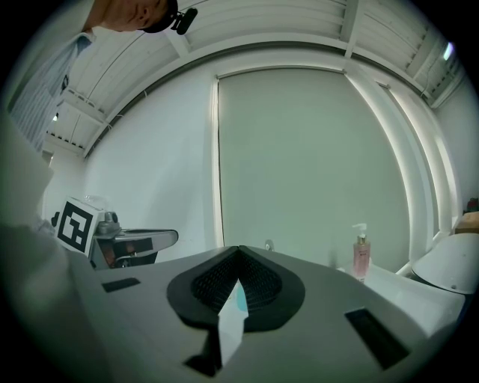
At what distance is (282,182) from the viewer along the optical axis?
1.995ft

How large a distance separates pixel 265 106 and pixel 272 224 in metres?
0.84

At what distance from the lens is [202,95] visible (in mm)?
689

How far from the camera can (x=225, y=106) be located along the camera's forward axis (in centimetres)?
81.0

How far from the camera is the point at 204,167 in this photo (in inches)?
22.49

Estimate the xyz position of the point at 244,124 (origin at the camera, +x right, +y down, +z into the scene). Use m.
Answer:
(0.035, -0.472, 0.734)

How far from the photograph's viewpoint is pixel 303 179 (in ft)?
1.92

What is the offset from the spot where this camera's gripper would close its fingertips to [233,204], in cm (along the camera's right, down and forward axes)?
(-2.5, 2.5, 53.6)

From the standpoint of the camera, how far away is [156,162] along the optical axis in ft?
2.11

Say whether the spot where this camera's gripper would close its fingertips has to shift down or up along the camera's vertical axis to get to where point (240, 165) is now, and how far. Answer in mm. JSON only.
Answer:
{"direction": "up", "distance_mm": 213}

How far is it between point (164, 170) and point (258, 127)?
26.35 inches

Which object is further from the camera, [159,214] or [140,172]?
[140,172]

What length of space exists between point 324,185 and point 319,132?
1.195ft

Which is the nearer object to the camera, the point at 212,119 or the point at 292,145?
the point at 292,145

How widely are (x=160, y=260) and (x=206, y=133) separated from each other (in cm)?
77.9

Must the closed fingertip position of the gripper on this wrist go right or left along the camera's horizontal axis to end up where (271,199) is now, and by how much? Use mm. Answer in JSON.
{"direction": "right", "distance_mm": 181}

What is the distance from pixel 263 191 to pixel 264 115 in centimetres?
55.5

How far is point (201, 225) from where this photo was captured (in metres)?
0.49

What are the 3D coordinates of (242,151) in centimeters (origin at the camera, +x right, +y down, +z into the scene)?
(1.7, -25.1, 69.5)

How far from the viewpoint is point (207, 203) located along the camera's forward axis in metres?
0.55

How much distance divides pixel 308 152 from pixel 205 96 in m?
0.85

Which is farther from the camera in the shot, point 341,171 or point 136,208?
point 136,208

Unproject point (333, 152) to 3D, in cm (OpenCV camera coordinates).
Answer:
(59.4, -24.6, 57.3)

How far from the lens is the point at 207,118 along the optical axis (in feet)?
2.17

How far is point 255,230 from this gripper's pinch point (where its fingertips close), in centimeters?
51.7
